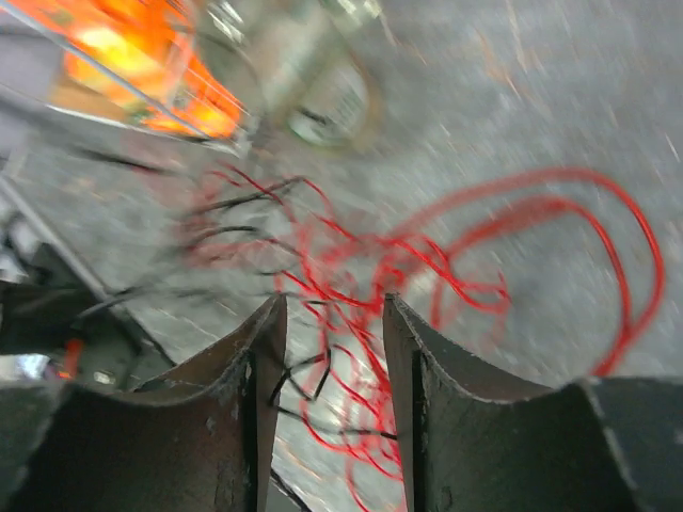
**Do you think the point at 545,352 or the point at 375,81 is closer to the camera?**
point at 545,352

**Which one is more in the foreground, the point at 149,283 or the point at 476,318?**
point at 476,318

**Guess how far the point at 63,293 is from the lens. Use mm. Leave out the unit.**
373

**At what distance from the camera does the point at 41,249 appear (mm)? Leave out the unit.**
431

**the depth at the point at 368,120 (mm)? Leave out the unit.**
265

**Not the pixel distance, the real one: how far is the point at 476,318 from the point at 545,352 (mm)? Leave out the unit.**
40

